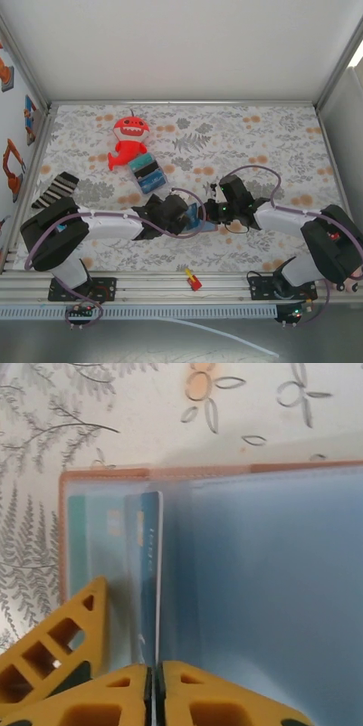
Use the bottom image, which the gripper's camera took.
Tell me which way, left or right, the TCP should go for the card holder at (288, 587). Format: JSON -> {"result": "right"}
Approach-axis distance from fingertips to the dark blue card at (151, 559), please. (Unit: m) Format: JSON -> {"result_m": 0.034}
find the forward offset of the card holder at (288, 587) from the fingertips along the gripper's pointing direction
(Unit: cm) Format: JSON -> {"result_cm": 1.5}
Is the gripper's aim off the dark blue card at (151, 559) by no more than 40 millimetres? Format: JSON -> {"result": true}
